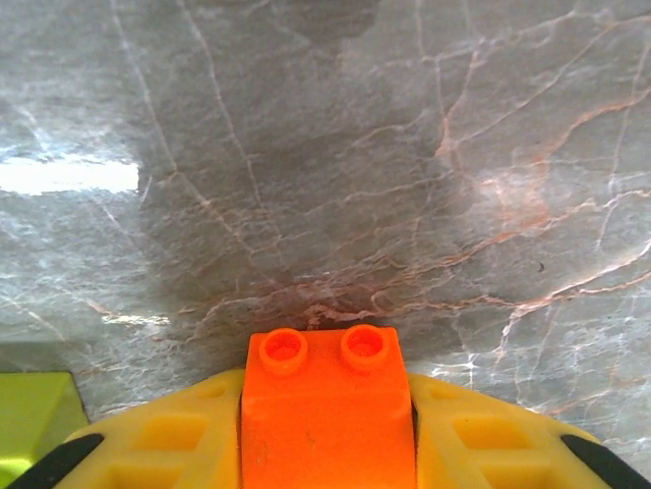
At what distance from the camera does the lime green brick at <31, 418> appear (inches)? 3.0
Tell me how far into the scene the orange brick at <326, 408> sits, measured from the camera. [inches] 2.9
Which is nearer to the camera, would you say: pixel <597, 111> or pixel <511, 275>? pixel <597, 111>
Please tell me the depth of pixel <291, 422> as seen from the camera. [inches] 2.9
